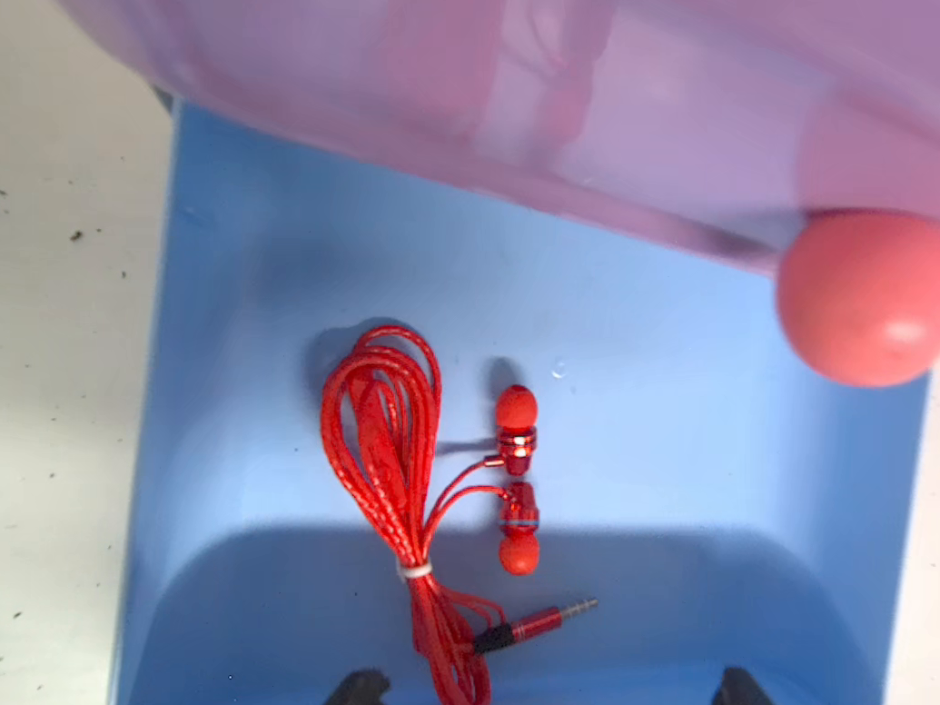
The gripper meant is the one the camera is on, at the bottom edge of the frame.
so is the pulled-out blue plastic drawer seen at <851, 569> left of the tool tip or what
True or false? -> False.
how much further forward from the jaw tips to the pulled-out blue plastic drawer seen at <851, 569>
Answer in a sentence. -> To be level with the pulled-out blue plastic drawer seen at <851, 569>, the gripper must still advance 8.4 cm.
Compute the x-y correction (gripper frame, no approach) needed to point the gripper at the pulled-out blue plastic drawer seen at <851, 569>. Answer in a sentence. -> Move the gripper 9.7 cm to the right and 6.0 cm down.
